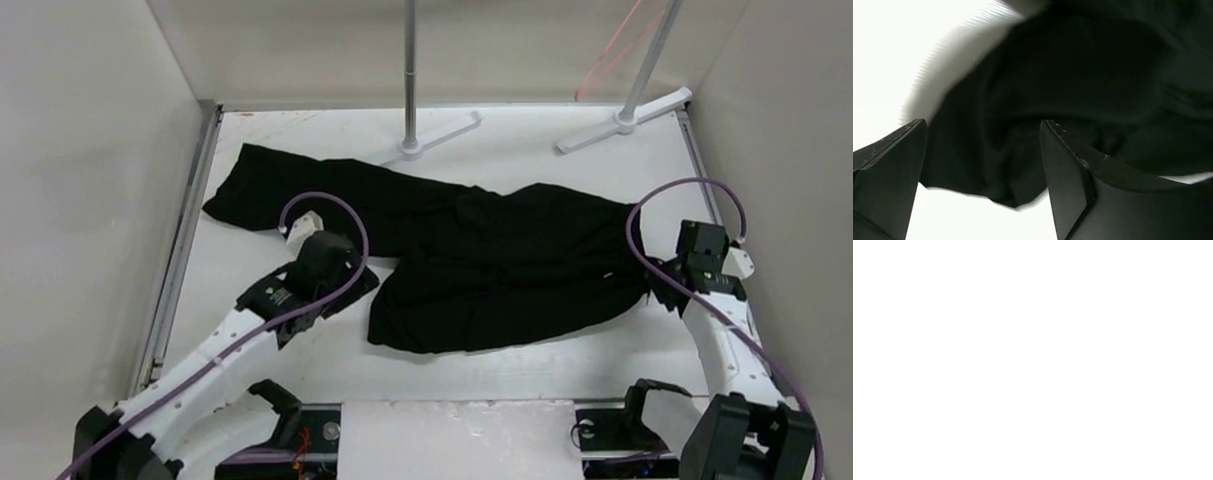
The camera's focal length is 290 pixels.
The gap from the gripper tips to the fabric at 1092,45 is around 5.8 inches.
